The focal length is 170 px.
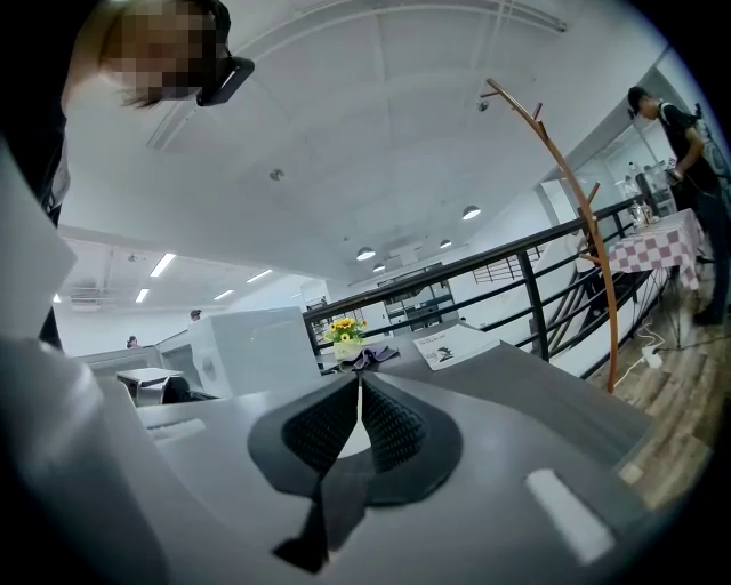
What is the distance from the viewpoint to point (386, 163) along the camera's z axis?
2962mm

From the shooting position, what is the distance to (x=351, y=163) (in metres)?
2.777

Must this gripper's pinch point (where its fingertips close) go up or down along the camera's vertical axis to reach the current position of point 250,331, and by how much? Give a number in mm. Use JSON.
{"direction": "down", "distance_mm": 30}

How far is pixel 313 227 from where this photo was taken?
4219 mm

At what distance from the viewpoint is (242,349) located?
0.274 meters

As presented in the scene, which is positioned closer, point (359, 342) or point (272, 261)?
point (359, 342)

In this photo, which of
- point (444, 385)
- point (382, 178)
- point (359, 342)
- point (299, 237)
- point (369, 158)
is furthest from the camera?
point (299, 237)

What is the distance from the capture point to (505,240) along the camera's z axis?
12.824 feet

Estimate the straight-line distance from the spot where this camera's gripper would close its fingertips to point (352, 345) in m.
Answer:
0.628

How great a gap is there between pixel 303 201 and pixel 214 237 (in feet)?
6.452

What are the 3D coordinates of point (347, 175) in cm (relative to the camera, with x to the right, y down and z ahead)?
(-26.1, -225.7, 301.5)

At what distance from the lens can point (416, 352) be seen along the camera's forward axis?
533mm

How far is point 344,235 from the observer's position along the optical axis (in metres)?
4.953

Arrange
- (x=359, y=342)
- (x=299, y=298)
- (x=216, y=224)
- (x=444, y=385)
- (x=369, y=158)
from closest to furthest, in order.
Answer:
(x=444, y=385), (x=359, y=342), (x=216, y=224), (x=369, y=158), (x=299, y=298)

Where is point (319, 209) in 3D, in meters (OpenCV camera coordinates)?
(-0.955, -1.843, 3.672)

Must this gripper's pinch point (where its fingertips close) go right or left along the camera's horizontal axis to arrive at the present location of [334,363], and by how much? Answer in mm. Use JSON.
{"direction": "left", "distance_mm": 108}

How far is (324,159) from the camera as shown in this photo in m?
2.528

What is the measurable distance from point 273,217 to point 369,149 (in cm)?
223.1

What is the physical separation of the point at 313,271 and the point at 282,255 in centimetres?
118.2

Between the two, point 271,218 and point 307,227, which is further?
point 307,227

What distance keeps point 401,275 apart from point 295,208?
4.946m

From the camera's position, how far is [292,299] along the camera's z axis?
18.296 ft

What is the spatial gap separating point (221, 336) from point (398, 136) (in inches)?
142.56

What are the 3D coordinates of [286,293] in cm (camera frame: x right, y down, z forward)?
(-255.8, 9.2, 561.6)

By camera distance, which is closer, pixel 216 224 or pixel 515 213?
pixel 216 224

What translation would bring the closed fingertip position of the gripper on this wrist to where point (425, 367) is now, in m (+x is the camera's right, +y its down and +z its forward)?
(0.172, 0.144, 0.299)

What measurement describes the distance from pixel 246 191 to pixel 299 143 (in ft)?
4.113
